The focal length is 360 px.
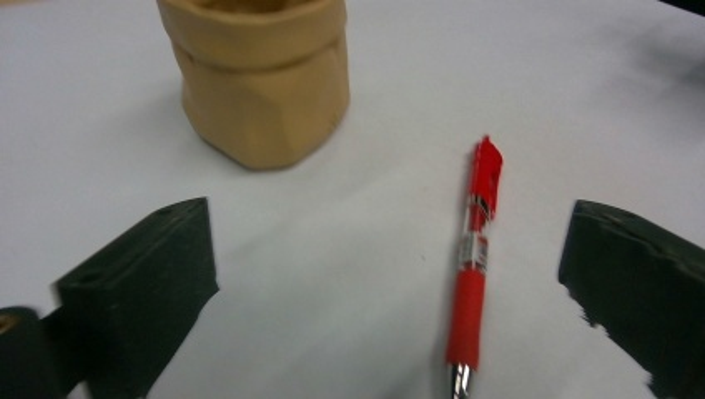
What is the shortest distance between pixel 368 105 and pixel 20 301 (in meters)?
0.19

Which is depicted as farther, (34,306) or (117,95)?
(117,95)

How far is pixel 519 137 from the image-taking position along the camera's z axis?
0.23 m

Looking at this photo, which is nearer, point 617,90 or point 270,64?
point 270,64

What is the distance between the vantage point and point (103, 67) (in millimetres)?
235

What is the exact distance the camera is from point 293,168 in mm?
191

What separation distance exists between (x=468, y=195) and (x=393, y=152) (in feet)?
0.16

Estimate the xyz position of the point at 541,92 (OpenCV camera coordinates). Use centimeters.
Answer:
(13.6, -7.8, 26.0)

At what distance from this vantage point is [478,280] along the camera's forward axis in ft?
0.48

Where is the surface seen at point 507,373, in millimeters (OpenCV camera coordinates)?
(58, 65, 135)

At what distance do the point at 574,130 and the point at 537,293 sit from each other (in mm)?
132

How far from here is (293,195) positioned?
7.09 inches

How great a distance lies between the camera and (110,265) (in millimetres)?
62

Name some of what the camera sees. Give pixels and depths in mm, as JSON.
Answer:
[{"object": "tan bag-shaped cup", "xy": [258, 75], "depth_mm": 139}, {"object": "red pen", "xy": [474, 265], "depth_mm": 152}]

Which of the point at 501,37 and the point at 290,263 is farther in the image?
the point at 501,37

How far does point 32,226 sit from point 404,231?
0.17m

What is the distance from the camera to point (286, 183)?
18.5cm

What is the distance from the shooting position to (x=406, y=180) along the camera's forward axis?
0.19m
